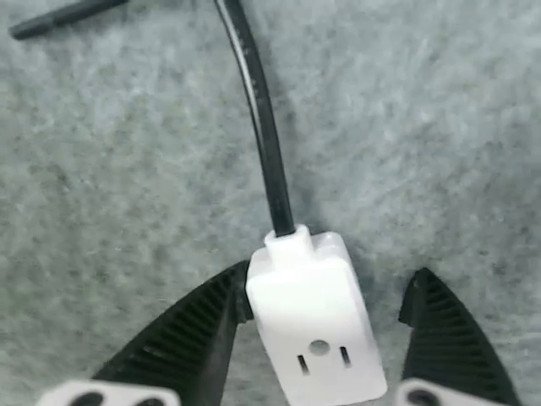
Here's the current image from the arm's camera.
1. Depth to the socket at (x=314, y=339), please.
about 13.0cm
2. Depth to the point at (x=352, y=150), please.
about 11.9cm
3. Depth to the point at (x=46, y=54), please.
about 11.4cm
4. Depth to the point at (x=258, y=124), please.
about 10.6cm
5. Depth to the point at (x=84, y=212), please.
about 13.6cm
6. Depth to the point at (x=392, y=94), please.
about 11.1cm
